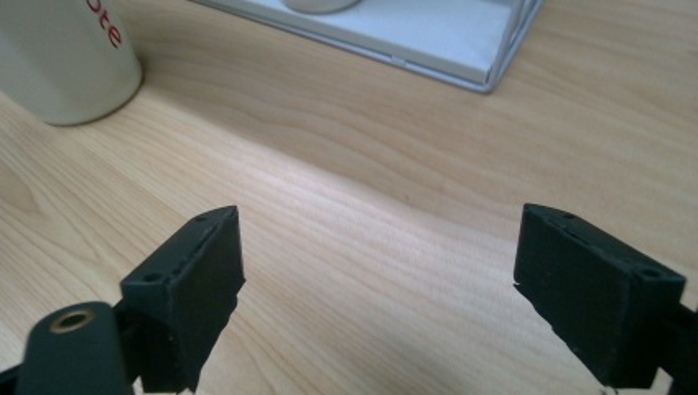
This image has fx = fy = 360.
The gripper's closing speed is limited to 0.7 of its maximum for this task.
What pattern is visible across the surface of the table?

The table surface shows a streaked wood-grain pattern.

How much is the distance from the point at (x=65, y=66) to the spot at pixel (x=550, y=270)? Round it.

24 centimetres

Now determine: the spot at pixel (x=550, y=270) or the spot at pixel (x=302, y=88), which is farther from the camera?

The spot at pixel (x=302, y=88)

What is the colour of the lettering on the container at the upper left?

Red

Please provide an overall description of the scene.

Two gripper fingers extend into view above a largely empty tabletop. A cup-like container stands at the upper left, and part of a wire-framed tray holding a round-based object is visible at the top.

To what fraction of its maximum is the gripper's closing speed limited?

0.7 of its maximum

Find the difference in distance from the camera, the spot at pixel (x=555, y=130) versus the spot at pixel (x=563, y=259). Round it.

11 centimetres

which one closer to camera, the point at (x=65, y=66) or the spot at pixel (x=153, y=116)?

The point at (x=65, y=66)

